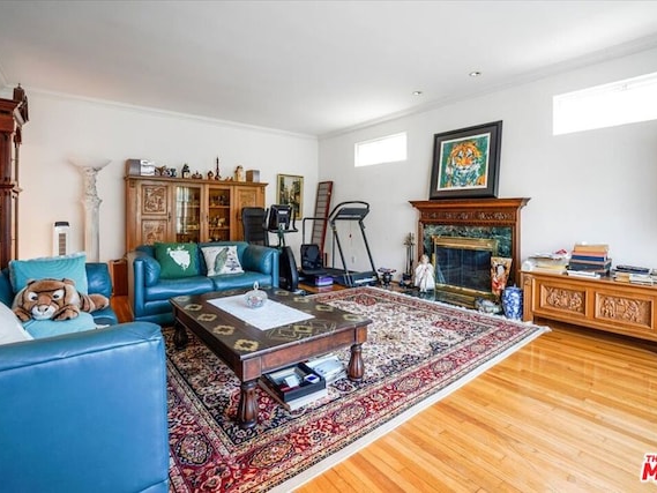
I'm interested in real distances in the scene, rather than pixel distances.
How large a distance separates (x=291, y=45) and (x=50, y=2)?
189 centimetres

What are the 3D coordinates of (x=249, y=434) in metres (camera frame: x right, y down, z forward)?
(-0.40, 0.96, 1.81)

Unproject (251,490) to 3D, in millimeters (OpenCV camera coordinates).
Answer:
(-317, 997, 1446)

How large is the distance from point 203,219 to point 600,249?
512 cm

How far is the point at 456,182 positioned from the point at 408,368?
10.1ft

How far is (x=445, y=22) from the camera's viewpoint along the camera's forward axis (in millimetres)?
2964

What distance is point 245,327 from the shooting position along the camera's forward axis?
7.13 feet

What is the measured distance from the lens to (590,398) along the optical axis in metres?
2.23

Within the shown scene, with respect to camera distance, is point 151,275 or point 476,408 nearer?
point 476,408

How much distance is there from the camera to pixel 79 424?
1046mm

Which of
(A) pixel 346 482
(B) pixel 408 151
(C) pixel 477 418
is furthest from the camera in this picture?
(B) pixel 408 151

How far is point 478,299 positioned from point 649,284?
171cm

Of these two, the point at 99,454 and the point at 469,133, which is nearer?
the point at 99,454

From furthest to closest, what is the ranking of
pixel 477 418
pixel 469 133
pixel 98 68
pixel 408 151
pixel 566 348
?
1. pixel 408 151
2. pixel 469 133
3. pixel 98 68
4. pixel 566 348
5. pixel 477 418

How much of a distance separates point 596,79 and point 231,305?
421cm

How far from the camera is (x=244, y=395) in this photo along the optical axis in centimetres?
185

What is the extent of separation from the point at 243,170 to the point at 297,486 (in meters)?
5.63

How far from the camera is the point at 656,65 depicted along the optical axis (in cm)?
328

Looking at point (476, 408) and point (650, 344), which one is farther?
point (650, 344)

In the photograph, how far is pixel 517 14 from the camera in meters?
2.84

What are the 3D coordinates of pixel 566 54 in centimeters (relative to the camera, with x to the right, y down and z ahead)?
(240, -194, 358)

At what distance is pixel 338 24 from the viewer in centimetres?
300

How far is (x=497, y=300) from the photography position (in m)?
4.32
